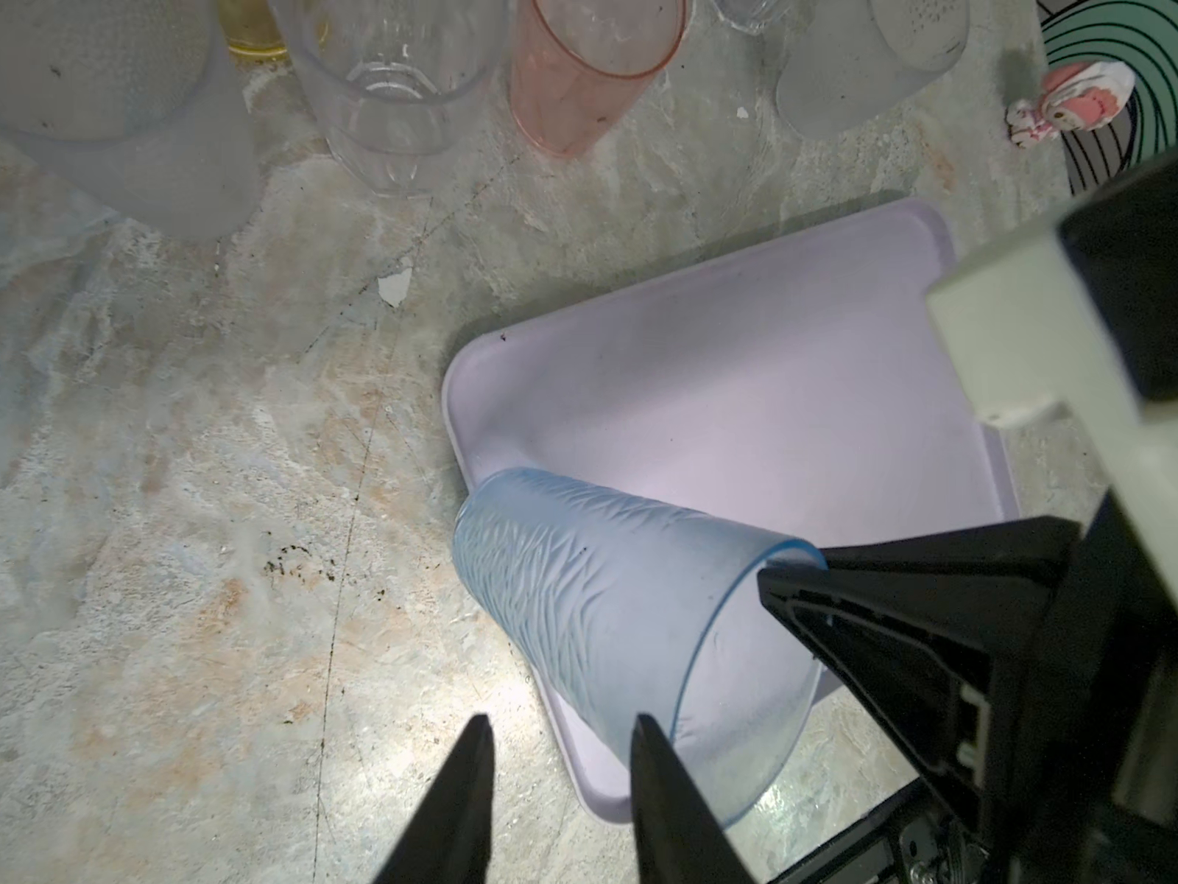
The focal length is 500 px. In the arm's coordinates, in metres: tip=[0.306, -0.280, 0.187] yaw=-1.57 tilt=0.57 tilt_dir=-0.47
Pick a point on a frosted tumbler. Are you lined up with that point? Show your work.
Frosted tumbler: at (613, 581)
Going straight down, the gripper lands at: (474, 590)
Offset right in the image ≈ 0.031 m
Offset up in the image ≈ 0.017 m
Image right, in the arm's axes = (cos(yaw), sin(yaw)) = (cos(-1.57), sin(-1.57)) = (0.001, -1.000)
Image up, in the arm's axes = (-sin(yaw), cos(yaw)) = (1.000, 0.001)
Move = offset right × image right + offset up × image up = 0.031 × (0.001, -1.000) + 0.017 × (1.000, 0.001) = (0.017, -0.031) m
Target = tip + move = (0.306, -0.280) + (0.017, -0.031) = (0.323, -0.311) m
Distance to move = √(0.017² + (-0.031)²) = 0.035 m
Lined up (within 0.02 m)? 0.035 ≥ 0.02, so no
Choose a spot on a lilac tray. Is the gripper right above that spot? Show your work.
Lilac tray: at (746, 388)
Going straight down, the gripper lands at: (474, 590)
Offset right in the image ≈ 0.176 m
Offset up in the image ≈ 0.097 m
Image right, in the arm's axes = (cos(yaw), sin(yaw)) = (cos(-1.57), sin(-1.57)) = (0.001, -1.000)
Image up, in the arm's axes = (-sin(yaw), cos(yaw)) = (1.000, 0.001)
Move = offset right × image right + offset up × image up = 0.176 × (0.001, -1.000) + 0.097 × (1.000, 0.001) = (0.097, -0.176) m
Target = tip + move = (0.306, -0.280) + (0.097, -0.176) = (0.403, -0.456) m
Distance to move = √(0.097² + (-0.176)²) = 0.201 m
Lined up (within 0.02 m)? 0.201 ≥ 0.02, so no
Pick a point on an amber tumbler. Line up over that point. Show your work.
Amber tumbler: at (594, 90)
Going straight down, the gripper lands at: (474, 590)
Offset right in the image ≈ 0.048 m
Offset up in the image ≈ 0.203 m
Image right, in the arm's axes = (cos(yaw), sin(yaw)) = (cos(-1.57), sin(-1.57)) = (0.001, -1.000)
Image up, in the arm's axes = (-sin(yaw), cos(yaw)) = (1.000, 0.001)
Move = offset right × image right + offset up × image up = 0.048 × (0.001, -1.000) + 0.203 × (1.000, 0.001) = (0.203, -0.048) m
Target = tip + move = (0.306, -0.280) + (0.203, -0.048) = (0.509, -0.328) m
Distance to move = √(0.203² + (-0.048)²) = 0.209 m
Already lined up (within 0.02 m)? 0.209 ≥ 0.02, so no
